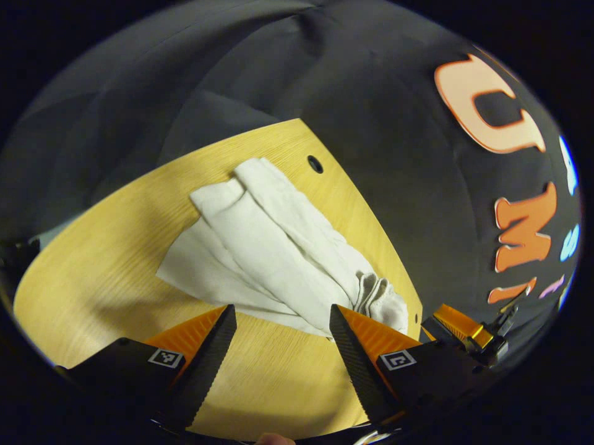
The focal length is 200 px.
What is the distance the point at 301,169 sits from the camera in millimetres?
420

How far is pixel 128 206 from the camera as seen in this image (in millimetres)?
150

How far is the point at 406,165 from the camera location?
18.68 inches

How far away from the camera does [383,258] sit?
576 millimetres

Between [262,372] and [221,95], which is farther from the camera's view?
[221,95]

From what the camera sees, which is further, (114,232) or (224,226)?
(224,226)

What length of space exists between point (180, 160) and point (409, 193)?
1.917ft

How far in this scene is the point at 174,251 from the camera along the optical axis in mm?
171

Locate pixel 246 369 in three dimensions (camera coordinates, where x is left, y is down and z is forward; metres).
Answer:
(0.054, 0.190, 0.161)

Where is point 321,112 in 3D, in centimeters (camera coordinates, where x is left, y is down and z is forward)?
(-7.5, -35.4, 47.8)

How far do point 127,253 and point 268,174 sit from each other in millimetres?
233

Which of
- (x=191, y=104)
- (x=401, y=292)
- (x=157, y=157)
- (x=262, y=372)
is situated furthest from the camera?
(x=401, y=292)

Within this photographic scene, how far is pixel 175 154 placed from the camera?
47.9cm

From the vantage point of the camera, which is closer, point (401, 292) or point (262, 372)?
point (262, 372)

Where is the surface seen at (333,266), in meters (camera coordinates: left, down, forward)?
(-0.066, 0.088, 0.339)

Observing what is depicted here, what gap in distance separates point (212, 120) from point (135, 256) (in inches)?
18.58

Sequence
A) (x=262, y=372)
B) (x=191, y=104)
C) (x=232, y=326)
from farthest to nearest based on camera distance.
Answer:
(x=191, y=104) → (x=262, y=372) → (x=232, y=326)

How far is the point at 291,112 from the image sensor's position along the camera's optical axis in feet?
1.657

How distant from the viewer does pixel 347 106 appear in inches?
16.97

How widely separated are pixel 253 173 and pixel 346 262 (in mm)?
263

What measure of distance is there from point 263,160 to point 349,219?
27.9cm

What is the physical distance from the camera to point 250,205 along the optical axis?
258 mm

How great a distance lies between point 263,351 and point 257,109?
612 millimetres
